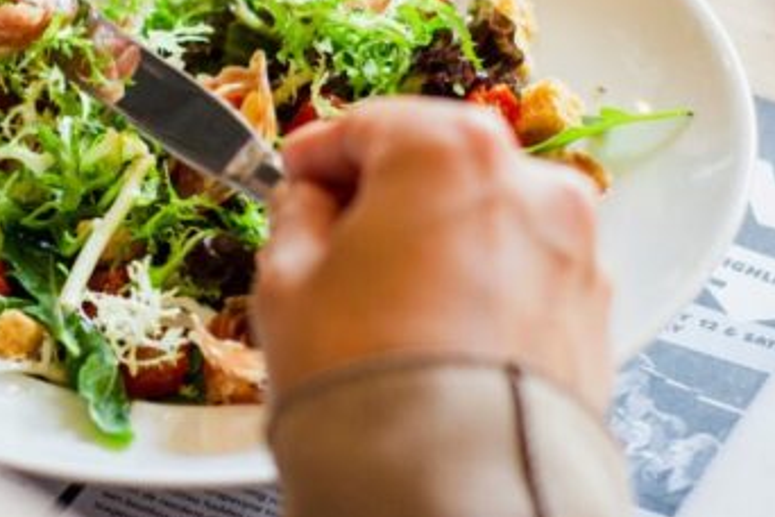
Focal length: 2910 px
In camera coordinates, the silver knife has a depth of 76 centimetres.
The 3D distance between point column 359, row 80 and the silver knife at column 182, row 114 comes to 8 centimetres.
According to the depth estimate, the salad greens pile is 79 centimetres from the camera.
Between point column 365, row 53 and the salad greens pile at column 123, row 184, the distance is 8 centimetres.
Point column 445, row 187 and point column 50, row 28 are 19 centimetres apart.
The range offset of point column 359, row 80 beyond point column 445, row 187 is 20 centimetres.
